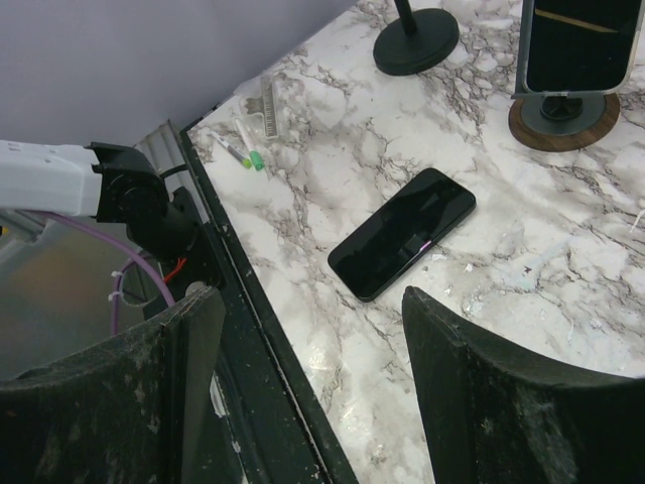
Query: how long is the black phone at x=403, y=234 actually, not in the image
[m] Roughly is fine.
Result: 0.15
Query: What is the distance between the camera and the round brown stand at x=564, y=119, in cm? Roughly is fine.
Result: 37
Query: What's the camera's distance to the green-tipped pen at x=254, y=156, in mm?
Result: 533
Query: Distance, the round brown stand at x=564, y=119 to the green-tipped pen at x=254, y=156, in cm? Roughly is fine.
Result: 36
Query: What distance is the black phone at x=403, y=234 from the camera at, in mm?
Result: 382
